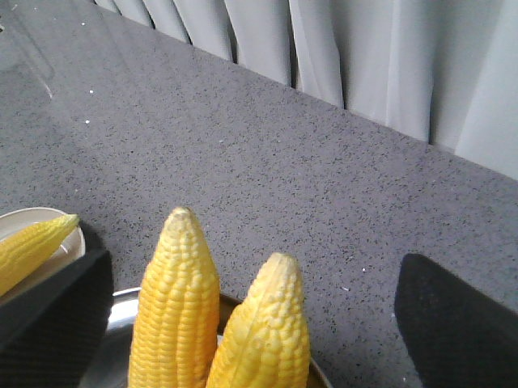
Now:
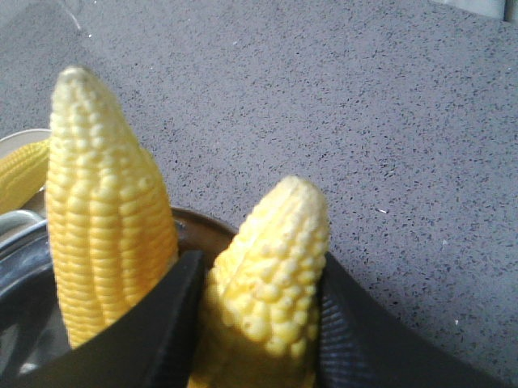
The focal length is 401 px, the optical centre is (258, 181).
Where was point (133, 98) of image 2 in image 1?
[130, 182]
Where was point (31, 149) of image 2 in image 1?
[41, 228]
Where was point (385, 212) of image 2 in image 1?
[347, 290]
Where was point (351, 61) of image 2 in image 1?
[317, 165]
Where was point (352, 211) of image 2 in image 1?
[322, 288]
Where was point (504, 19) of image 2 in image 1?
[429, 143]
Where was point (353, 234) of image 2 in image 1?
[323, 308]
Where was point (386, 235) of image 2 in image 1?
[349, 309]
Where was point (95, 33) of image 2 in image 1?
[92, 120]
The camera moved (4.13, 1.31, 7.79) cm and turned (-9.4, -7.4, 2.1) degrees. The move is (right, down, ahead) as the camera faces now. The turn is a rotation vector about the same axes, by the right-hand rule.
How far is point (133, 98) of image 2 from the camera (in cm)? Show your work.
Same point in image 1: (130, 182)
Lens distortion: small
With the camera's turn undone = (130, 182) rotated by (9.4, 7.4, -2.1) degrees = (183, 120)
Shift in x = 183 - 133 = 50 px
Pixels from centre = 183 - 258 = -75 px
Depth = (focal length * move right - pixels from centre * move ahead) / shift = (401 * 4.13 - (-75) * 7.79) / 50 = (1656.13 - (-584.25)) / 50 = 2240.38 / 50 = 44.8 cm
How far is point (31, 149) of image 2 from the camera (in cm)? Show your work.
Same point in image 1: (41, 228)
Lens distortion: small
With the camera's turn undone = (41, 228) rotated by (9.4, 7.4, -2.1) degrees = (106, 168)
Shift in x = 106 - 31 = 75 px
Pixels from centre = 106 - 258 = -152 px
Depth = (focal length * move right - pixels from centre * move ahead) / shift = (401 * 4.13 - (-152) * 7.79) / 75 = (1656.13 - (-1184.08)) / 75 = 2840.21 / 75 = 37.9 cm
